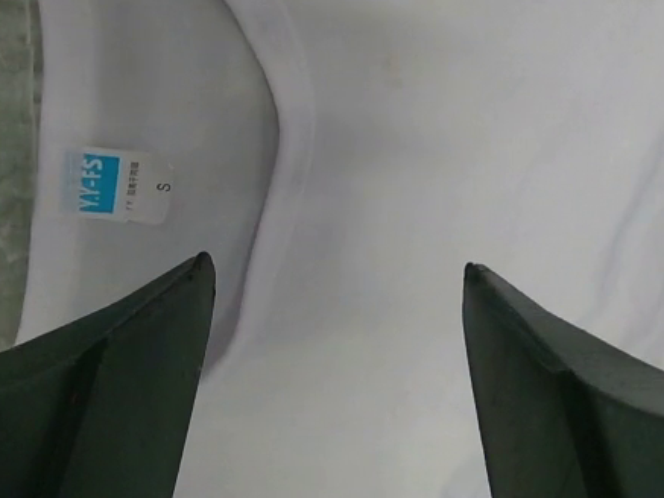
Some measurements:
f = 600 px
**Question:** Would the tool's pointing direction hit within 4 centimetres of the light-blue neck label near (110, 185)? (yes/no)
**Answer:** No.

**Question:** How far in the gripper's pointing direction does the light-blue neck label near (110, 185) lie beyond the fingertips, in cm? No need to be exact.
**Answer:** Roughly 4 centimetres.

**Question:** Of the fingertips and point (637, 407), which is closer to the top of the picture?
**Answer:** The fingertips.

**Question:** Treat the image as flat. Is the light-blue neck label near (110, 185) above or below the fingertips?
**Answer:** Above.

